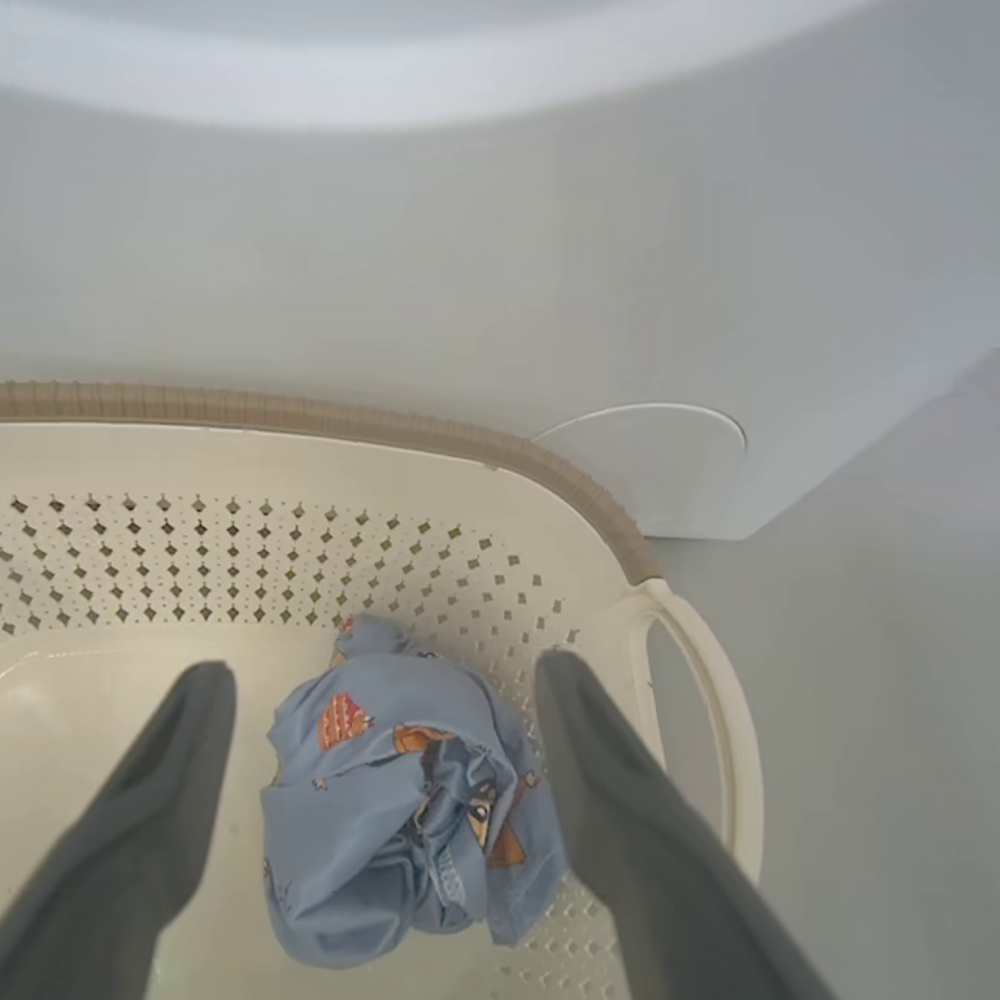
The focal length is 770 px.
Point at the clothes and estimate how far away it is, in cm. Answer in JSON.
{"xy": [410, 806], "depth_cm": 21.8}
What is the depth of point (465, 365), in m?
0.241
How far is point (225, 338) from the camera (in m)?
0.221
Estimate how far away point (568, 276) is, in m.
0.210
